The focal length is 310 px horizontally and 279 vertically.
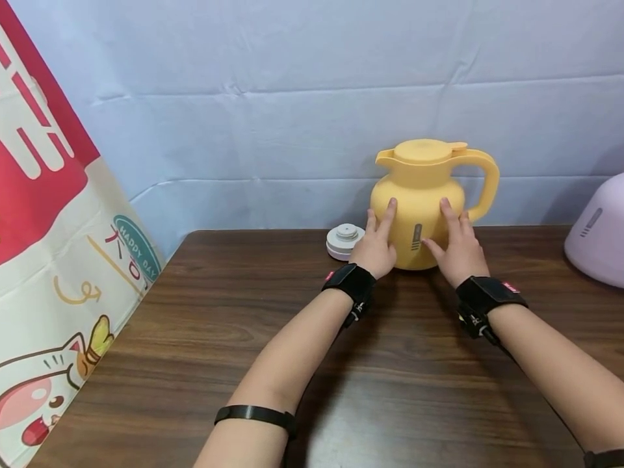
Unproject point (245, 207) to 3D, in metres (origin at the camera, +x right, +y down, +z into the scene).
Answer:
(-0.161, -0.073, 0.744)

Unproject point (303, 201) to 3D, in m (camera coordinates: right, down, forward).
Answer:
(-0.021, -0.084, 0.710)

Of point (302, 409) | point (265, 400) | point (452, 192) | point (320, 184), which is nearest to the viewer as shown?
point (265, 400)

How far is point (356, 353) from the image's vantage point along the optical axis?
49.7 centimetres

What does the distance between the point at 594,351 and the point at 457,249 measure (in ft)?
0.765

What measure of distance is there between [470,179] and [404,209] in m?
0.201

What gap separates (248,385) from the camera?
0.316 meters

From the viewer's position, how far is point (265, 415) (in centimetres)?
29.5

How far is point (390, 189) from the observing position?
54.2cm

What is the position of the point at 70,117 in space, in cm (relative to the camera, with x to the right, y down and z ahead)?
(-40.6, -21.7, 49.9)

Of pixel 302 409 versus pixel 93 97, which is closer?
pixel 302 409

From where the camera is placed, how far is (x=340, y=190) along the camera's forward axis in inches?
26.71

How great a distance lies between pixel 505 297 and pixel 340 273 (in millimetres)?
207

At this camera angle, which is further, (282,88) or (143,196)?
(143,196)

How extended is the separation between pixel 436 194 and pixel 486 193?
0.302ft

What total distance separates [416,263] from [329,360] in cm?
24.8

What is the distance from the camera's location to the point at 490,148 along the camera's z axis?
0.587 metres

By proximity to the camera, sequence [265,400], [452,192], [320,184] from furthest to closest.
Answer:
1. [320,184]
2. [452,192]
3. [265,400]

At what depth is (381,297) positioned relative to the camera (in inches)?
22.97

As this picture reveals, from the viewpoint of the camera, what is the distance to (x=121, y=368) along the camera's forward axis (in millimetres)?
517

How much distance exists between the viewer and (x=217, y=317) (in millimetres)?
585

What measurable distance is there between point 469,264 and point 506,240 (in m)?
0.329

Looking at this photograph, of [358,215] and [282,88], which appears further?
[358,215]
